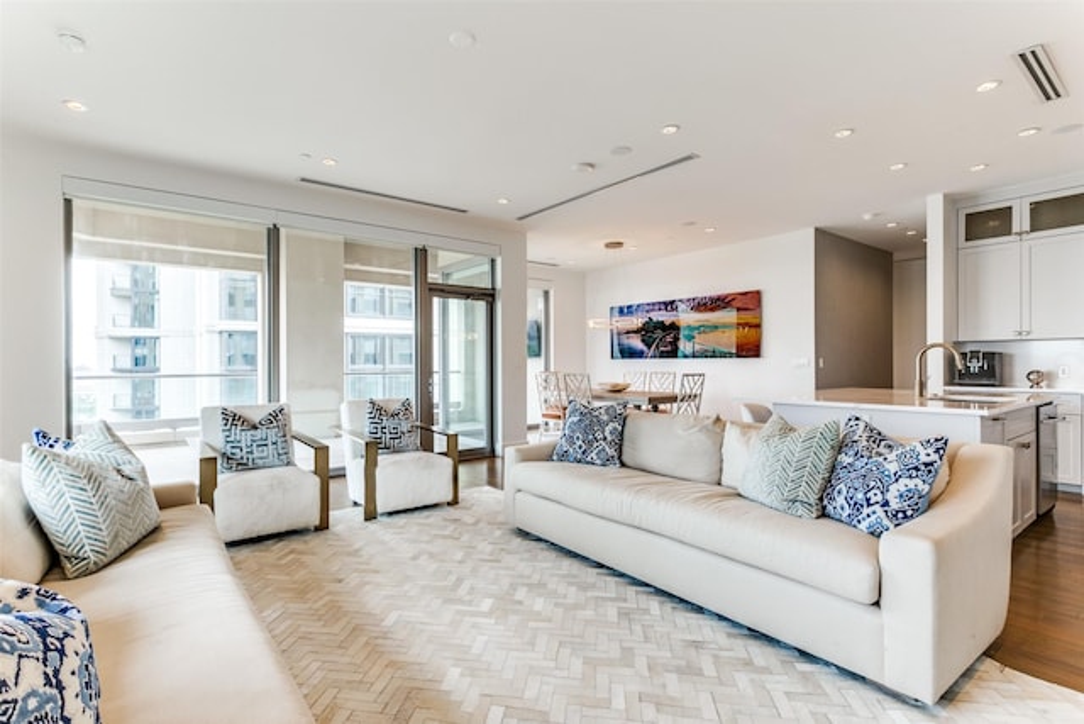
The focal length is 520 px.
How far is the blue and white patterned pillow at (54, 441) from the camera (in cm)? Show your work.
Opposite edges: (31, 434), (70, 448)
True size ≈ 17.5 cm
Size in the image = √((70 - 31)² + (448 - 434)²) = 41 px
Distance from the camera = focal length × true size / size in the image = 520 × 17.5 / 41 = 222.0 cm
